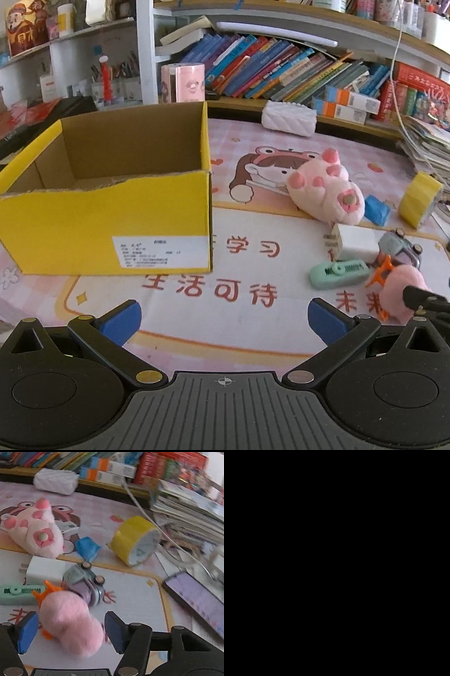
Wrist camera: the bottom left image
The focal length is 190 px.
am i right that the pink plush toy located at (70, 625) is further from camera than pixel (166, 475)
no
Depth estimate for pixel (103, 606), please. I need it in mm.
265
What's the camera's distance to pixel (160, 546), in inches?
16.7
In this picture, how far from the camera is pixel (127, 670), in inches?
2.3
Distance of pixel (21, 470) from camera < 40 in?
yes
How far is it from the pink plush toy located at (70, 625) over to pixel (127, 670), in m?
0.130
